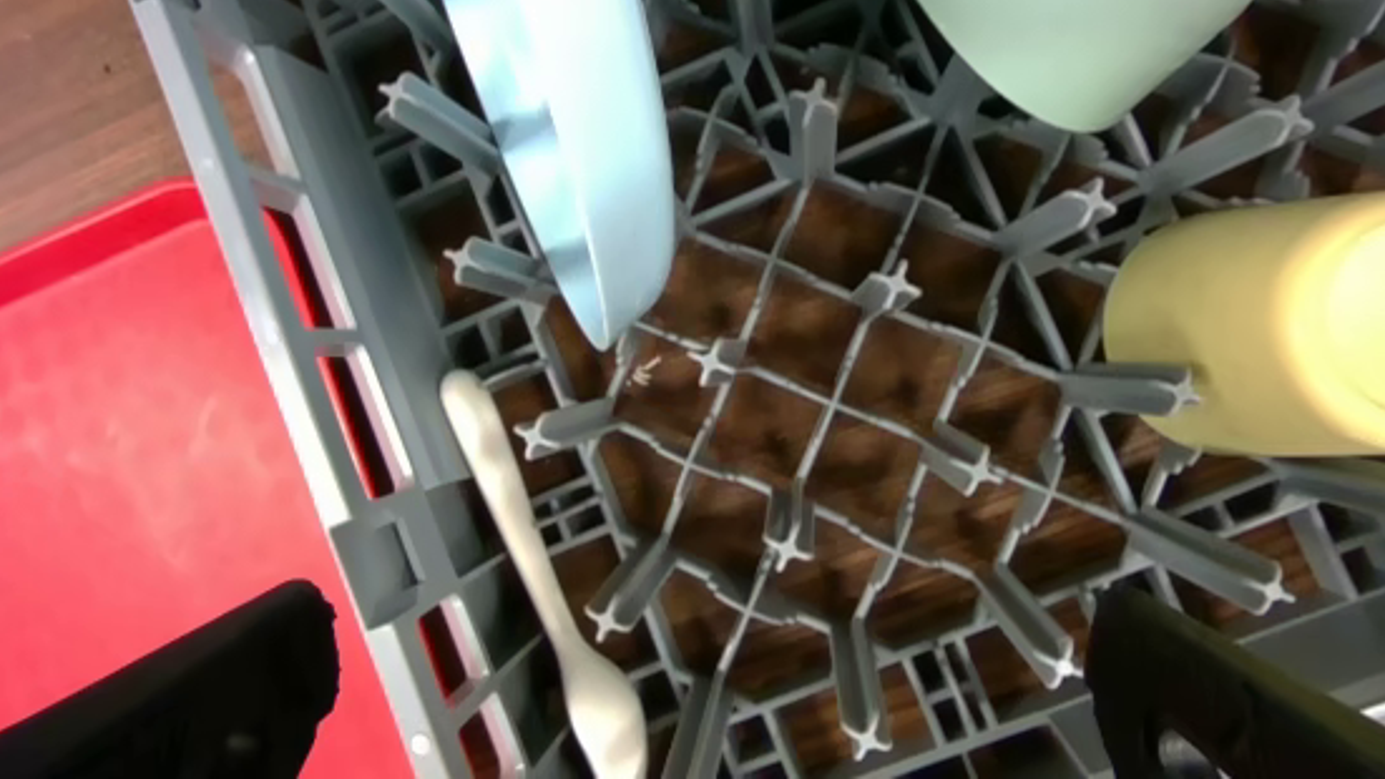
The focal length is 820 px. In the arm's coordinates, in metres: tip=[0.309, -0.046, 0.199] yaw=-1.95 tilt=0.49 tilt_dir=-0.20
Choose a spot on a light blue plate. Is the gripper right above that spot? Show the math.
Light blue plate: at (551, 79)
Going straight down, the gripper lands at: (764, 448)
Gap right in the image ≈ -0.027 m
Gap up in the image ≈ 0.074 m
Image right, in the arm's axes = (cos(yaw), sin(yaw)) = (cos(-1.95), sin(-1.95)) = (-0.370, -0.929)
Image up, in the arm's axes = (-sin(yaw), cos(yaw)) = (0.929, -0.370)
Move = gap right * image right + gap up * image up = -0.027 * (-0.370, -0.929) + 0.074 * (0.929, -0.370) = (0.079, -0.002) m
Target = tip + move = (0.309, -0.046) + (0.079, -0.002) = (0.388, -0.048) m
Distance to move = sqrt(0.079^2 + (-0.002)^2) = 0.079 m
Lined up (within 0.02 m)? 0.079 >= 0.02, so no
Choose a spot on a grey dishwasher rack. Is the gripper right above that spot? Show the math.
Grey dishwasher rack: at (777, 378)
Going straight down, the gripper lands at: (764, 448)
Gap right in the image ≈ 0.005 m
Gap up in the image ≈ 0.026 m
Image right, in the arm's axes = (cos(yaw), sin(yaw)) = (cos(-1.95), sin(-1.95)) = (-0.370, -0.929)
Image up, in the arm's axes = (-sin(yaw), cos(yaw)) = (0.929, -0.370)
Move = gap right * image right + gap up * image up = 0.005 * (-0.370, -0.929) + 0.026 * (0.929, -0.370) = (0.022, -0.014) m
Target = tip + move = (0.309, -0.046) + (0.022, -0.014) = (0.331, -0.060) m
Distance to move = sqrt(0.022^2 + (-0.014)^2) = 0.026 m
Lined up (within 0.02 m)? 0.026 >= 0.02, so no
